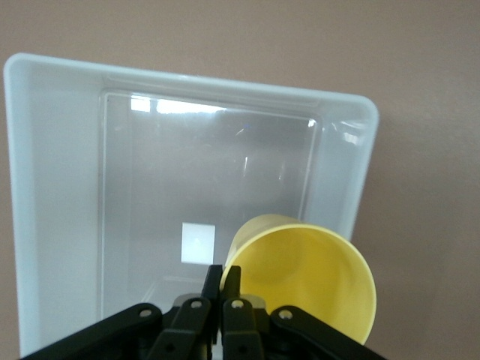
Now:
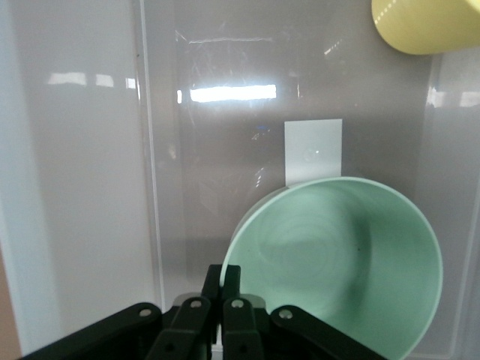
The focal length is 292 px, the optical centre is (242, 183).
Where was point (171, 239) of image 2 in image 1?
[110, 280]
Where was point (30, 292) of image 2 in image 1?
[11, 304]
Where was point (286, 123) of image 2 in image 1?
[184, 223]
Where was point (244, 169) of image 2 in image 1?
[157, 245]
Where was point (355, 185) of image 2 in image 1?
hidden
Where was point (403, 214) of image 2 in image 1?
hidden
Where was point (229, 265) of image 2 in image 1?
on the gripper
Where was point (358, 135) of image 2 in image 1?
[224, 235]
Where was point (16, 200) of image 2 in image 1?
[10, 245]
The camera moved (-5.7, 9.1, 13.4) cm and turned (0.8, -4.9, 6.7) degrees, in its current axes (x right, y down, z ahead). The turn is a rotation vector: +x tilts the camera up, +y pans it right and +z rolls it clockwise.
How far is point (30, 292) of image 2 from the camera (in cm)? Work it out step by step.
In image 1: (11, 304)
Lens distortion: small
Corrected for the turn = (11, 304) rotated by (-0.8, 4.9, -6.7) degrees = (62, 325)
Parallax in y = 325 - 292 = 33 px
Pixels from centre = 325 - 183 = 142 px
Depth = (focal length * move down - pixels from centre * move ahead) / parallax = (292 * 9.1 - 142 * 13.4) / 33 = (2657.2 - 1902.8) / 33 = 754.4 / 33 = 22.9 cm
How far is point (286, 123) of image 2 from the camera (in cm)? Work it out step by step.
In image 1: (184, 223)
Lens distortion: small
Corrected for the turn = (184, 223) rotated by (-0.8, 4.9, -6.7) degrees = (215, 232)
Parallax in y = 232 - 123 = 109 px
Pixels from centre = 232 - 183 = 49 px
Depth = (focal length * move down - pixels from centre * move ahead) / parallax = (292 * 9.1 - 49 * 13.4) / 109 = (2657.2 - 656.6) / 109 = 2000.6 / 109 = 18.4 cm
